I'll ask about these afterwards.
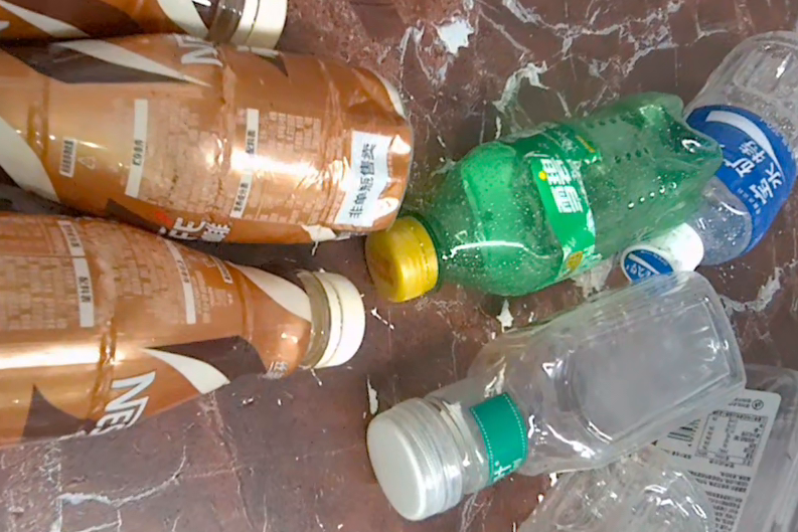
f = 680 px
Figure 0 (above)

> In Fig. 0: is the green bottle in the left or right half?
right
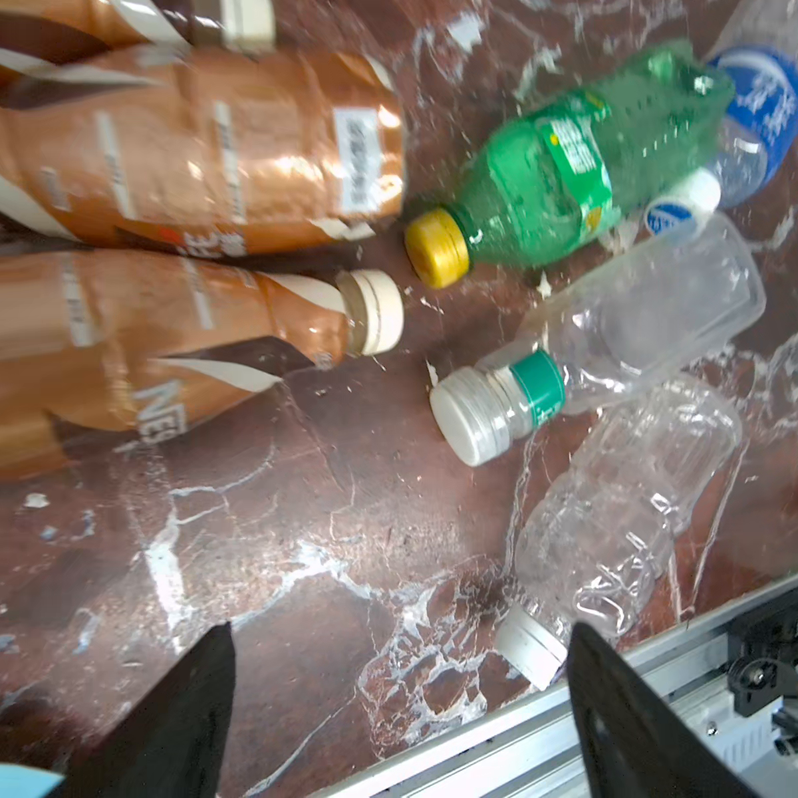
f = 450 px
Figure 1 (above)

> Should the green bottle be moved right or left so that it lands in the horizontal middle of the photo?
left
